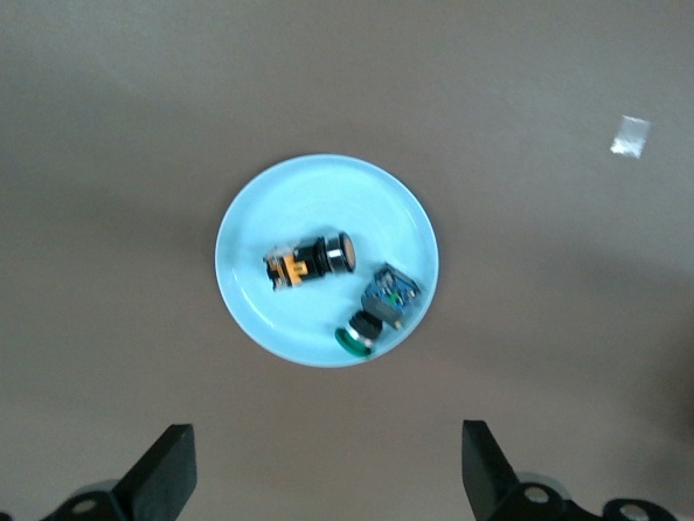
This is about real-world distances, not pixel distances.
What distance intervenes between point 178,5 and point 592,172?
351 millimetres

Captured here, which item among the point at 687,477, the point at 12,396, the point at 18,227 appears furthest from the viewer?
the point at 687,477

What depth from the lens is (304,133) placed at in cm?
36.3

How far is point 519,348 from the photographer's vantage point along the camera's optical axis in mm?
422

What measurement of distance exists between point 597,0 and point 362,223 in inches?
9.67

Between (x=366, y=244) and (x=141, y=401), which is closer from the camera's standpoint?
(x=366, y=244)

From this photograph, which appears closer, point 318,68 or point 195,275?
point 318,68

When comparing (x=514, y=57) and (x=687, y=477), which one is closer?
(x=514, y=57)

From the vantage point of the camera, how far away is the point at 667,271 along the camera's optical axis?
15.66 inches

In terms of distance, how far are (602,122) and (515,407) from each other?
27.4 centimetres

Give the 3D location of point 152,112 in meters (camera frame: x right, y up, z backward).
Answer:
(-0.153, 0.116, -0.358)

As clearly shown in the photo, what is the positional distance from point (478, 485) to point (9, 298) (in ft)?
1.44

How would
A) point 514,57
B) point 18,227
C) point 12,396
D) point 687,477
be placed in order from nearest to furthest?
point 514,57 → point 18,227 → point 12,396 → point 687,477

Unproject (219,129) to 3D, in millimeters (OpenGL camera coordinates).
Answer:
(-101, 104, -361)

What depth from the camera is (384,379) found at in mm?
432

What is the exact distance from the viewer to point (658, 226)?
0.39 meters

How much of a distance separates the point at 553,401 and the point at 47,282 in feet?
1.59

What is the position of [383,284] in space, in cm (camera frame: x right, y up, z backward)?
(3.1, -2.0, -37.4)

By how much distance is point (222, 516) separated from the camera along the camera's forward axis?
1.584ft

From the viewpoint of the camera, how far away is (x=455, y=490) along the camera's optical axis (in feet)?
1.55

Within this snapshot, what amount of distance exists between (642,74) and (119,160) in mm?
422

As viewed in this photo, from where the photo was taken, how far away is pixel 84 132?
362mm

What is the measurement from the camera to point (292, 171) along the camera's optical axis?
1.194 ft
